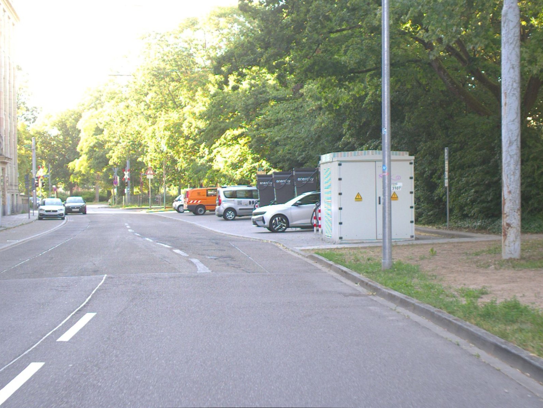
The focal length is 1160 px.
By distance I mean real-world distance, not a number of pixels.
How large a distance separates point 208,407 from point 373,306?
753 centimetres

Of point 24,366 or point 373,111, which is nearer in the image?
point 24,366

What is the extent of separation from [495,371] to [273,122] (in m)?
55.9

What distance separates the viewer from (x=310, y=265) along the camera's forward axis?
77.6 ft

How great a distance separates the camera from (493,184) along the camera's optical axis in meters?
36.2

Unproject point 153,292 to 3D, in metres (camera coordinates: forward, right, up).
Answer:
(17.48, -1.77, -1.32)

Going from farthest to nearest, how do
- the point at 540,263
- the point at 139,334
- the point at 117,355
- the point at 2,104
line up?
1. the point at 2,104
2. the point at 540,263
3. the point at 139,334
4. the point at 117,355

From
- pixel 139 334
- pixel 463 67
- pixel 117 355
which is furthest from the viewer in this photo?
pixel 463 67

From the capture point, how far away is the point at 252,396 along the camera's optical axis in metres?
8.65

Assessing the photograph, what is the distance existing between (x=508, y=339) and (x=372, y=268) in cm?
1064

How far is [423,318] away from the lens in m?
14.0

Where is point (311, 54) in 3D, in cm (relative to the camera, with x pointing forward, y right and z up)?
(3831, 133, 490)

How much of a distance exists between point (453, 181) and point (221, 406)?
30.0 metres

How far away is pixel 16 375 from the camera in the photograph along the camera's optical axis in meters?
9.57

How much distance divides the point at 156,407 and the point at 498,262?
44.8ft

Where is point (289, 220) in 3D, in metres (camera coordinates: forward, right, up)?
(42.52, 0.65, -0.61)

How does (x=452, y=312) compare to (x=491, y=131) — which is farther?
(x=491, y=131)

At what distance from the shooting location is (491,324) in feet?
39.4

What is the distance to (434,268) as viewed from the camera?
20959mm

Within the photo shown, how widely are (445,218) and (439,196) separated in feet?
2.87

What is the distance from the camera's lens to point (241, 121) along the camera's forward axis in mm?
74500

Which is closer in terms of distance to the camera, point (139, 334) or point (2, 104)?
point (139, 334)

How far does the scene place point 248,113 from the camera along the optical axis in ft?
245
